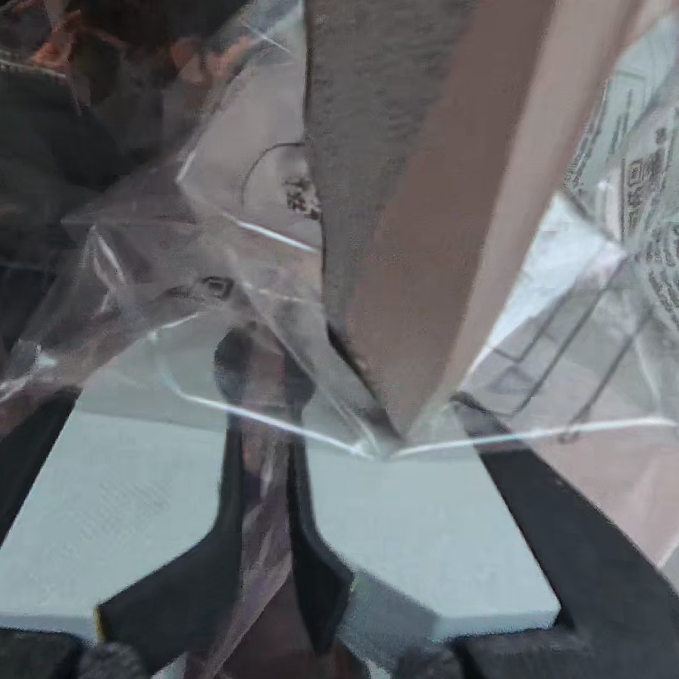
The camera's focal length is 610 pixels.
Distance between the point at (x=245, y=564) and the point at (x=234, y=278) please
(Unit: millimeters)
Answer:
55 mm
The point at (x=288, y=173) to the point at (x=39, y=594), how far, in millimeters?
Answer:
66 mm
Estimate the real-world distance between the point at (x=6, y=59) and the point at (x=632, y=602). (Unit: millimeters)
Answer:
113 mm
What's the camera's distance to the point at (x=632, y=602), in millimeters?
Answer:
71 mm
70 mm: is the point at (x=288, y=173) farther than that from the camera?
Answer:
Yes
Is the point at (x=39, y=594) nearer the camera than the point at (x=245, y=564), or is it the reverse?
Answer:
The point at (x=39, y=594)
